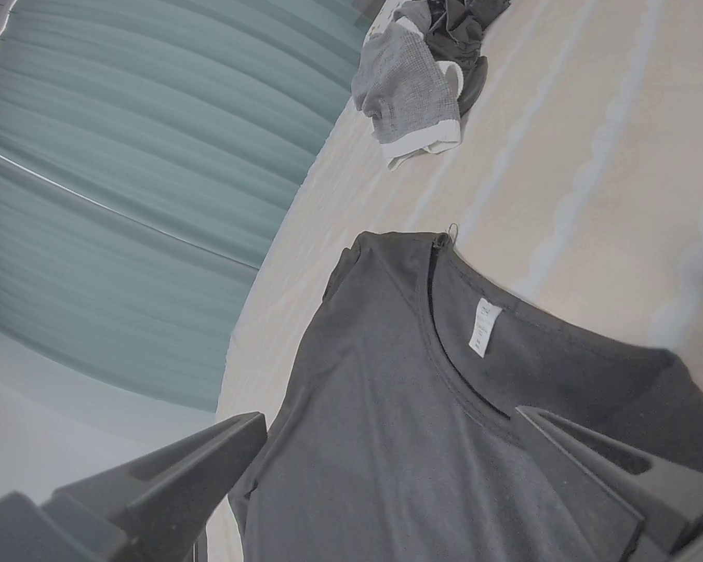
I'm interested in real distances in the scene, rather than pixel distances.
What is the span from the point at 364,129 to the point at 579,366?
0.640m

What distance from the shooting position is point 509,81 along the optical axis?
0.667 feet

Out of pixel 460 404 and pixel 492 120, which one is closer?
pixel 460 404

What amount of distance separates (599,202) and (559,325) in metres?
0.073

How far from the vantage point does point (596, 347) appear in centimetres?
9.1

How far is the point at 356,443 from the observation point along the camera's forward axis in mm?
218

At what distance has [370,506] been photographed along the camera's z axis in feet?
0.574

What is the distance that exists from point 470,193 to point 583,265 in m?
0.118

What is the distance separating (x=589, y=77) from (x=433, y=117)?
16.1 cm

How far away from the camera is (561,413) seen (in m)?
0.094

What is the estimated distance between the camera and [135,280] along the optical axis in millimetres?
1510

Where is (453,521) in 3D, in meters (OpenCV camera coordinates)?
(0.054, 0.138, 0.116)

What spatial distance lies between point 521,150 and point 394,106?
203mm

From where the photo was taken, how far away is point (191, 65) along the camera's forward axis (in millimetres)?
1018

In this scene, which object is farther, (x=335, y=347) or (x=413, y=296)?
(x=335, y=347)

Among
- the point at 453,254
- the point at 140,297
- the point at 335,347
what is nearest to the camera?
the point at 453,254

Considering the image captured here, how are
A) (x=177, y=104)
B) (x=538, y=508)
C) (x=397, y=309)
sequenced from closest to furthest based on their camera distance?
(x=538, y=508)
(x=397, y=309)
(x=177, y=104)

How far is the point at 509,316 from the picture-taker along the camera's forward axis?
13.6 cm

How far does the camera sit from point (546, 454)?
61 millimetres

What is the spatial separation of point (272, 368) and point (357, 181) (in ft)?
1.302

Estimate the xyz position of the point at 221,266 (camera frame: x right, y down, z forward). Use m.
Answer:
(-0.831, -0.089, 1.650)

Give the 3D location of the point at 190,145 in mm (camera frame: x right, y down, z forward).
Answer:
(-847, -695, 1216)

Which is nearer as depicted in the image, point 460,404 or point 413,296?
point 460,404
